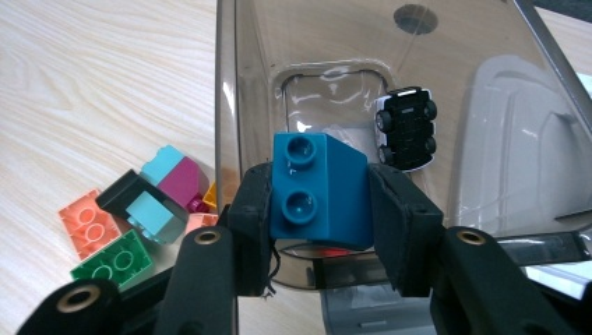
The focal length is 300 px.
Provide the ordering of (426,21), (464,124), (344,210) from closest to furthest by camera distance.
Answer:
(344,210)
(464,124)
(426,21)

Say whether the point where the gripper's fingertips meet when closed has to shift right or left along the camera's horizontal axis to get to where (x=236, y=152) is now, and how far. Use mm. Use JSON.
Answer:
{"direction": "left", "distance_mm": 32}

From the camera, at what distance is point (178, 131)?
28.0 cm

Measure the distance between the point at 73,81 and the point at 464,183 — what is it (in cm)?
38.5

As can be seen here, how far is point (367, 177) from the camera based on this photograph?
9.9 centimetres

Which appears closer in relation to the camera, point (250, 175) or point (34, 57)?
point (250, 175)

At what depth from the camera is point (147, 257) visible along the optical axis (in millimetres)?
211

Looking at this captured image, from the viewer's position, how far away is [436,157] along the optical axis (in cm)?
26.4

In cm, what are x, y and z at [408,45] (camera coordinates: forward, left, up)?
(32.0, -12.0, 12.9)

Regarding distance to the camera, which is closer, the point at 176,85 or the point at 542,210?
the point at 542,210

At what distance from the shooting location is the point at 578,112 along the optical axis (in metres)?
0.13

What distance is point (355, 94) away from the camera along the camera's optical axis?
0.963ft

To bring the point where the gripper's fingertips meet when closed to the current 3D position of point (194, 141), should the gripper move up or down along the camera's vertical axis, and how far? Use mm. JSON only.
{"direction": "up", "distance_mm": 30}

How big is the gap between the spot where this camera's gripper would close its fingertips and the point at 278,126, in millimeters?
175

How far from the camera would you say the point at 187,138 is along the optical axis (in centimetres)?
27.7

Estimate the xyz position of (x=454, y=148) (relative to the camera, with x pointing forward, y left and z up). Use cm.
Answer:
(26.7, -14.1, 1.6)

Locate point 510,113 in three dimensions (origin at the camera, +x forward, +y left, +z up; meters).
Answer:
(0.275, -0.196, 0.049)

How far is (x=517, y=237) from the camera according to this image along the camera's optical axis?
103 mm

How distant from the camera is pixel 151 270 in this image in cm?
22.3

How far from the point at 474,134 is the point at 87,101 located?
0.37m

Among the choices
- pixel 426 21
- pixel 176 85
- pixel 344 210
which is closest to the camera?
pixel 344 210

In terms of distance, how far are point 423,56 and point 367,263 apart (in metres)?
0.29

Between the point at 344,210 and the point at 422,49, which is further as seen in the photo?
the point at 422,49

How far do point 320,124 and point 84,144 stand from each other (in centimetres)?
21.7

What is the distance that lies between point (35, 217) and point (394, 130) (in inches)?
11.70

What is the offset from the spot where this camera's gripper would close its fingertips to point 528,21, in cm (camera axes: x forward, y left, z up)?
(3.8, -10.8, 7.9)

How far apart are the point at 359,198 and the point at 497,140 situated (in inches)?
9.30
